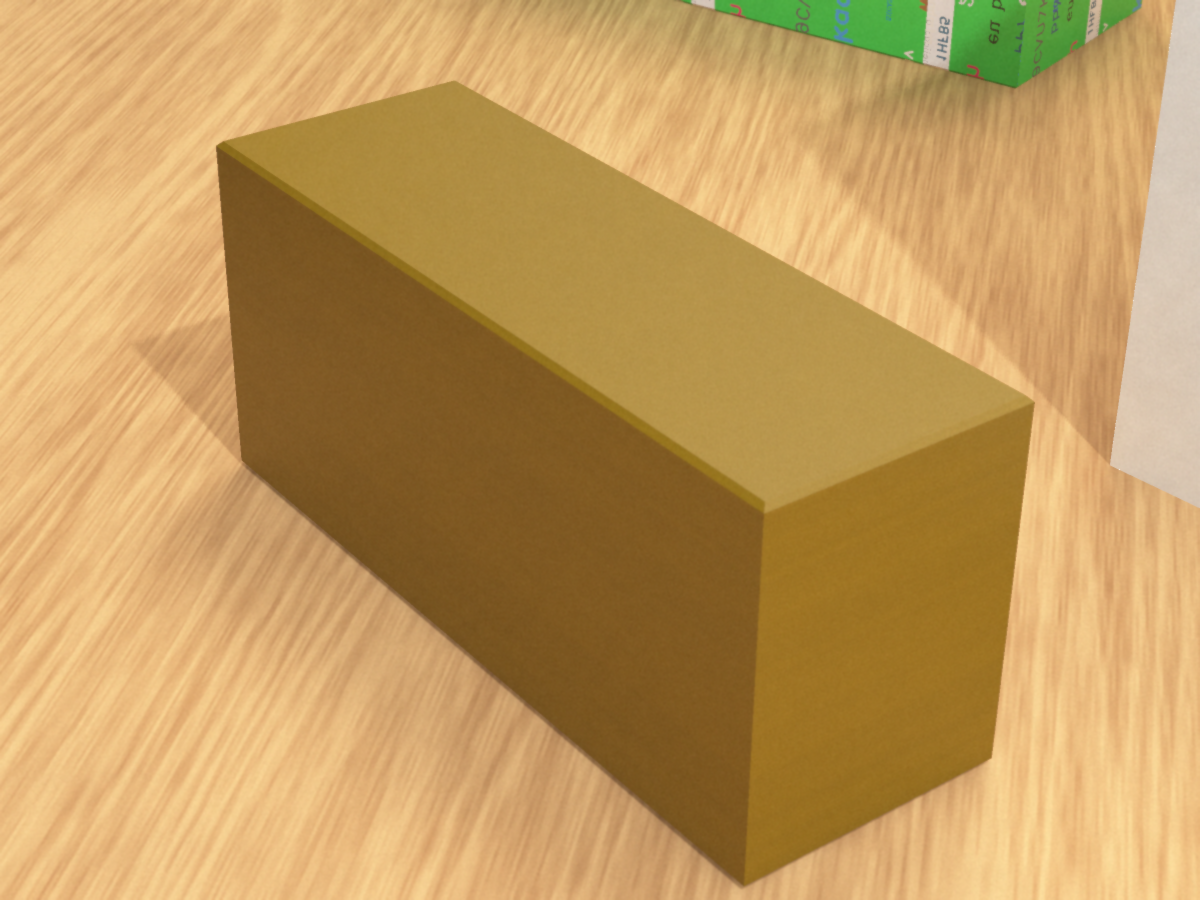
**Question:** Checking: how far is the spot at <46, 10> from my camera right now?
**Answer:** about 23.5 inches

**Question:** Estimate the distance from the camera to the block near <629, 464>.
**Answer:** about 11.9 inches

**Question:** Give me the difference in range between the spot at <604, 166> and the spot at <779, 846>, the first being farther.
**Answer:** about 2.1 inches

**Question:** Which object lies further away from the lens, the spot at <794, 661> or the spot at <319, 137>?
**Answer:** the spot at <319, 137>

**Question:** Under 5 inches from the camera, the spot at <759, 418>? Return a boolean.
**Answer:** false

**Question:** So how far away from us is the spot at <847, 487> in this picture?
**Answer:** about 11.4 inches

